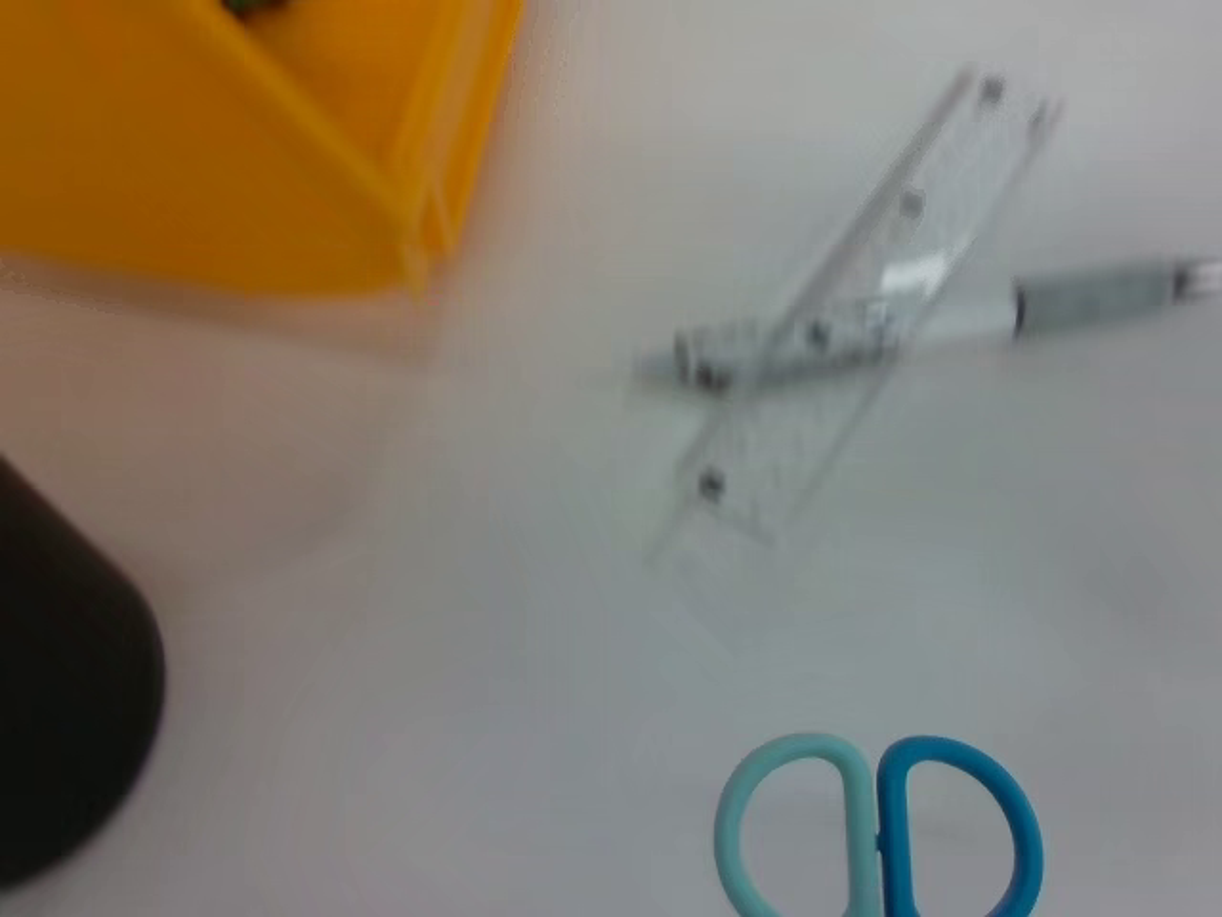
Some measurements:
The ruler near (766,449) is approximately 3.0 cm in width.
